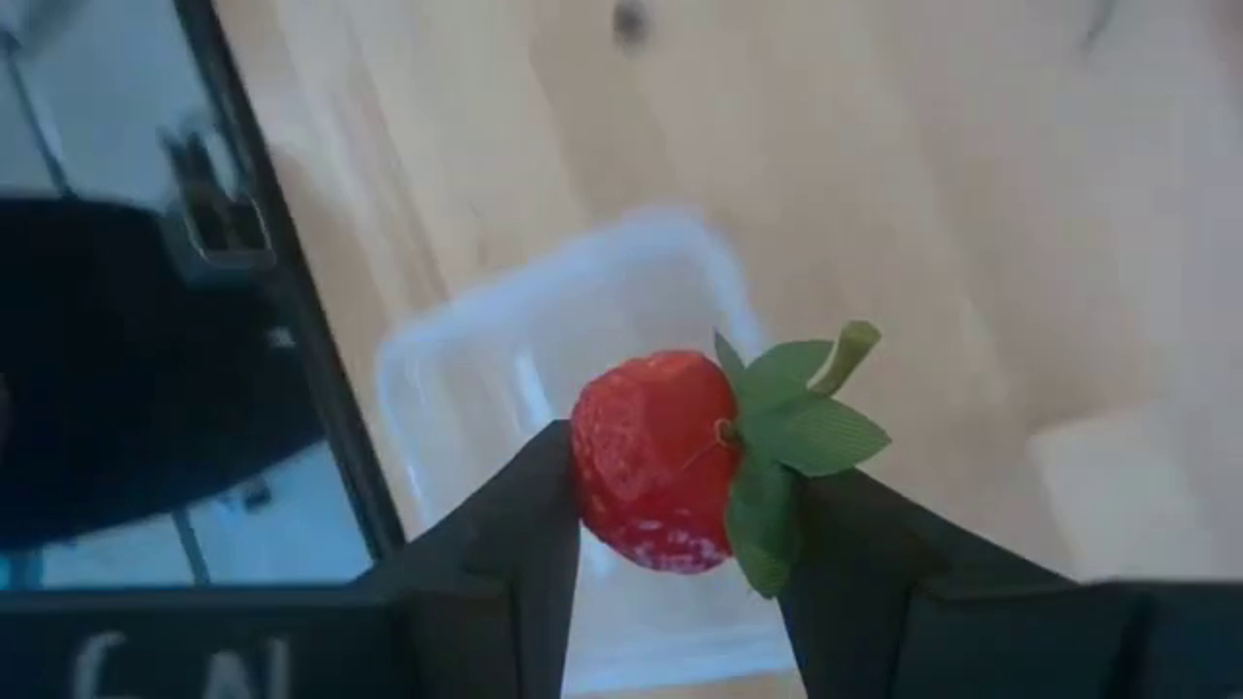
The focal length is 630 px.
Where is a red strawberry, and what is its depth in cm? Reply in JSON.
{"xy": [653, 410], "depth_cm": 8.7}
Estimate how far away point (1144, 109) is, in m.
0.211
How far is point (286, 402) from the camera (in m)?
0.394
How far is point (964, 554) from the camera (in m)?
0.061
